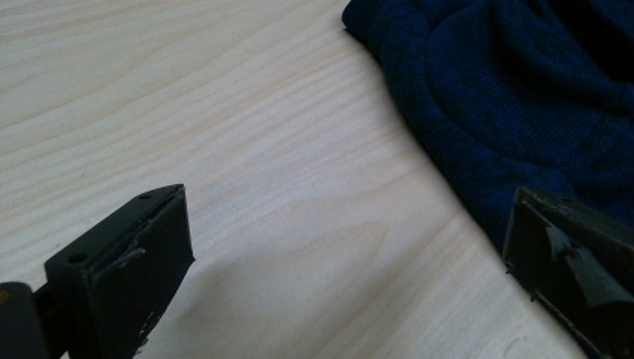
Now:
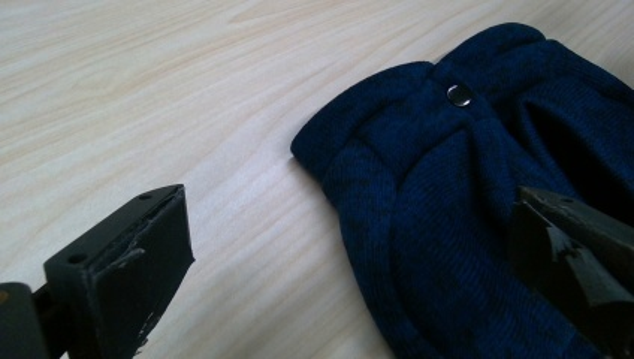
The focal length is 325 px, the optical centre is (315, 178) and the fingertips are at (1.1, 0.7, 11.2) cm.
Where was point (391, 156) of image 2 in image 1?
[424, 4]
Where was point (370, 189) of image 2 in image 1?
[408, 21]
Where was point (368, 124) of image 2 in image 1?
out of view
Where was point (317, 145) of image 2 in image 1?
[364, 6]
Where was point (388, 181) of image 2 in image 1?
[422, 18]
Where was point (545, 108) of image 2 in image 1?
out of view
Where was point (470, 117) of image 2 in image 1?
out of view
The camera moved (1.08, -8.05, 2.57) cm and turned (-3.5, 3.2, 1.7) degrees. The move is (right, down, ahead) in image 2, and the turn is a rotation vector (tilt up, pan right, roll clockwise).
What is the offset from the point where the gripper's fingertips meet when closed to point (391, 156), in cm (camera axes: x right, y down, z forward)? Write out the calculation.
Same point in image 1: (424, 4)
Lens distortion: small
Corrected for the turn = (424, 4) rotated by (3.5, -3.2, -1.7) degrees = (402, -22)
Disparity in y = -22 − 156 = -178 px
Pixels from centre = -22 − 178 = -200 px
Depth = (focal length × move down − pixels from centre × move ahead) / disparity = (325 × (-8.05) − (-200) × 2.57) / (-178) = (-2616.25 − (-514)) / (-178) = -2102.25 / (-178) = 11.8 cm
Right of the camera = (x − centre x) × depth / focal length = (391 − 315) × 11.8 / 325 = 2.8 cm
Down from the camera = (y − centre y) × depth / focal length = (156 − 178) × 11.8 / 325 = -0.8 cm
Offset = (right, down, depth) − fingertips = (2.8, -0.8, 11.8) − (1.1, 0.7, 11.2) = (1.7, -1.5, 0.6) cm
Would the fingertips close on that exact spot? maybe
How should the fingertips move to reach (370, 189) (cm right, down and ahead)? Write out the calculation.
Same point in image 1: (408, 21)
Lens distortion: small
Corrected for the turn = (408, 21) rotated by (3.5, -3.2, -1.7) degrees = (386, -4)
Disparity in y = -4 − 189 = -193 px
Pixels from centre = -4 − 178 = -182 px
Depth = (focal length × move down − pixels from centre × move ahead) / disparity = (325 × (-8.05) − (-182) × 2.57) / (-193) = (-2616.25 − (-467.74)) / (-193) = -2148.51 / (-193) = 11.1 cm
Right of the camera = (x − centre x) × depth / focal length = (370 − 315) × 11.1 / 325 = 1.9 cm
Down from the camera = (y − centre y) × depth / focal length = (189 − 178) × 11.1 / 325 = 0.4 cm
Offset = (right, down, depth) − fingertips = (1.9, 0.4, 11.1) − (1.1, 0.7, 11.2) = (0.8, -0.3, -0.1) cm
Would the fingertips close on that exact spot? yes
